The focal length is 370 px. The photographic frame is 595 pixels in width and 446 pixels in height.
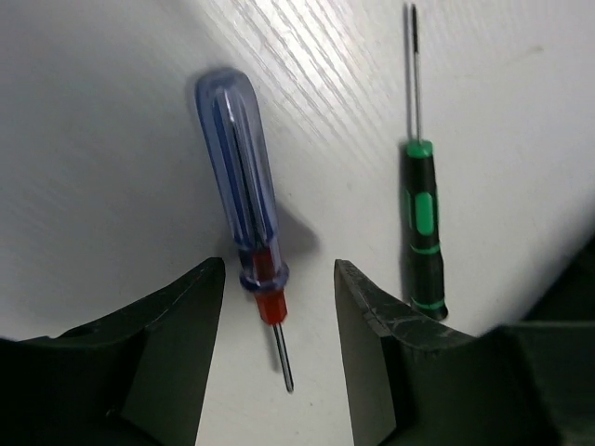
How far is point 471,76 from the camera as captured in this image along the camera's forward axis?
0.139m

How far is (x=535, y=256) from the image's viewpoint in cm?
21.2

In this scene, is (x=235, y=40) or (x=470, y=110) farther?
(x=470, y=110)

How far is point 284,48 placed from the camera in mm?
116

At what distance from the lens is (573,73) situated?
0.152 metres

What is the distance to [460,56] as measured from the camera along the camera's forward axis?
0.439 feet

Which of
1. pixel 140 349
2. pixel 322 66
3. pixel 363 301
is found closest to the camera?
pixel 140 349

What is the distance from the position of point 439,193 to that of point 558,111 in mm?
63

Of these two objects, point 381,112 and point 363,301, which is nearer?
point 363,301

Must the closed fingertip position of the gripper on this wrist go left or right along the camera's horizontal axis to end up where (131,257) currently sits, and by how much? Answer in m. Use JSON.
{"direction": "left", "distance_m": 0.056}

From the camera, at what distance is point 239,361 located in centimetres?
18.8

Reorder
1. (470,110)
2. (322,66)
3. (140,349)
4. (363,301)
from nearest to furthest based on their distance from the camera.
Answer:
(140,349) < (363,301) < (322,66) < (470,110)

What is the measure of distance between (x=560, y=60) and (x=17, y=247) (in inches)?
8.61

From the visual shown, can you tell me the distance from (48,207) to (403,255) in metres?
0.150

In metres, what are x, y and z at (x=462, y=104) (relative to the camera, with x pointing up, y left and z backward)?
(0.049, -0.069, -0.145)

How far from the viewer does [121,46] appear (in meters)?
0.103

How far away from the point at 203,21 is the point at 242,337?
0.446ft

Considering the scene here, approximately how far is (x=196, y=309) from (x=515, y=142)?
15.4cm

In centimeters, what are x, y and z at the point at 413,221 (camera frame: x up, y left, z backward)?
(0.2, -5.4, -16.0)

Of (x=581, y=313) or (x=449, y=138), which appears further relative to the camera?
(x=581, y=313)

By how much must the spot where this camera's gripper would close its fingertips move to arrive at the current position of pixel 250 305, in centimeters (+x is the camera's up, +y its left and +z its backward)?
(-2.0, 1.3, -2.0)

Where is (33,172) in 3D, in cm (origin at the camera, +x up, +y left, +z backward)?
(1.7, 8.1, -11.4)

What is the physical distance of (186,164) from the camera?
126mm

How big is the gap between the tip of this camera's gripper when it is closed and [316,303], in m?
0.042

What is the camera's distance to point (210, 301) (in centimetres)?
12.5

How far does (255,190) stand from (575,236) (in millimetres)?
203

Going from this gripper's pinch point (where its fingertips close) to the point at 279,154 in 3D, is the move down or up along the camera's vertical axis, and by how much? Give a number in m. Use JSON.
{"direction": "up", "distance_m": 0.043}
